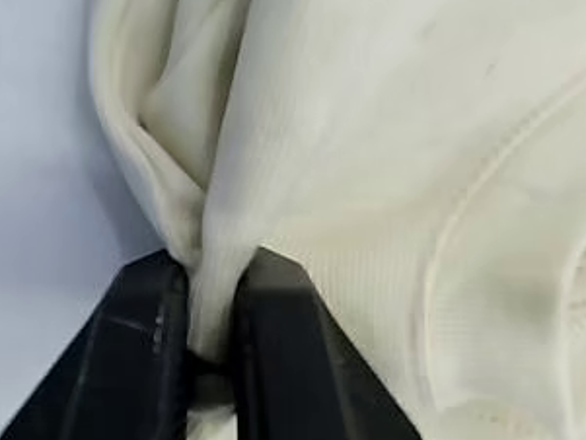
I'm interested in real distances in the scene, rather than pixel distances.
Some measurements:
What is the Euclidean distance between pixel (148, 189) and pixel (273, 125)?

20 mm

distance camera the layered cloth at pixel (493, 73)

99 mm

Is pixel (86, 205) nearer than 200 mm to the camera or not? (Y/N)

Y

